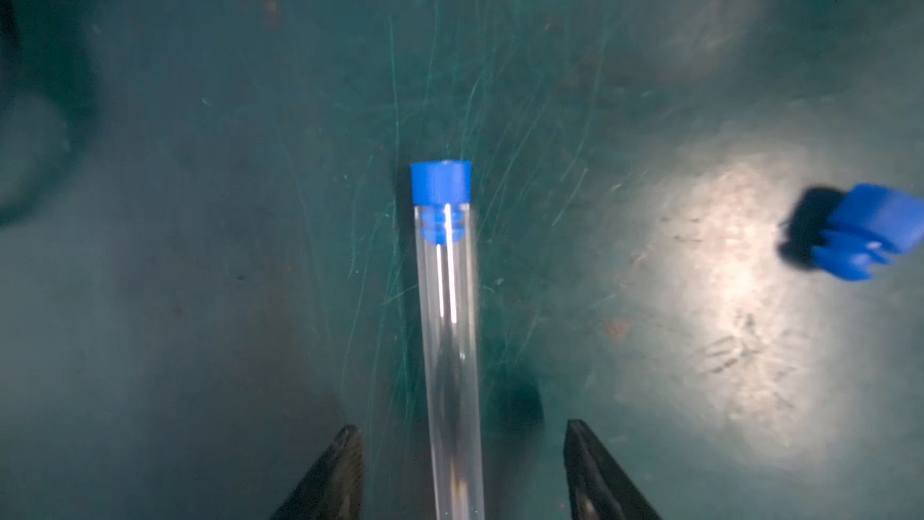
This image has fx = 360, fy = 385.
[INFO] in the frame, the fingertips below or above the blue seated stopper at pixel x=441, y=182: Below
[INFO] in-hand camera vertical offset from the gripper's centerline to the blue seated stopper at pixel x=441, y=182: Up by 5.6 cm
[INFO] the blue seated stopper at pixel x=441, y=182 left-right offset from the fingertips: Left by 0.6 cm
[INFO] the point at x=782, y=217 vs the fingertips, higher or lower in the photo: Higher
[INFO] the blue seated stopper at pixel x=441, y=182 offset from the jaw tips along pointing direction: 2.7 cm
